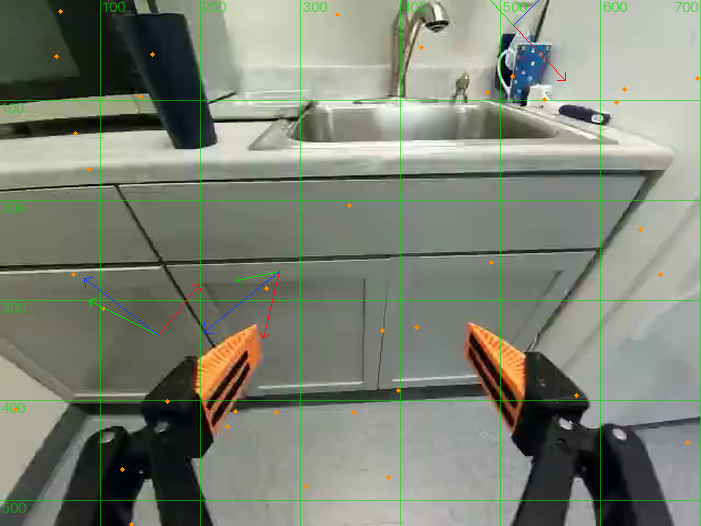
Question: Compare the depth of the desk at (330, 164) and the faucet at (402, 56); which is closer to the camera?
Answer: desk

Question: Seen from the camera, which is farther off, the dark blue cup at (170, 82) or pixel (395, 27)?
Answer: pixel (395, 27)

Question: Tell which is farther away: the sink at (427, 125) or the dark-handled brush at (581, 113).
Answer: sink

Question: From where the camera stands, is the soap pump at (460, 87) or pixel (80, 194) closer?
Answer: pixel (80, 194)

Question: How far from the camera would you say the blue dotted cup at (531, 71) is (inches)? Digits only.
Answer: 27.9

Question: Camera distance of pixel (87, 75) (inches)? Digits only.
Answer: 18.5

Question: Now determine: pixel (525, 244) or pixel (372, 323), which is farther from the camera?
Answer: pixel (372, 323)

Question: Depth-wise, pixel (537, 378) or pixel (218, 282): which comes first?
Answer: pixel (537, 378)

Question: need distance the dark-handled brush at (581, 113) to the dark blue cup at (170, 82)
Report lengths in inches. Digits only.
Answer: 31.7

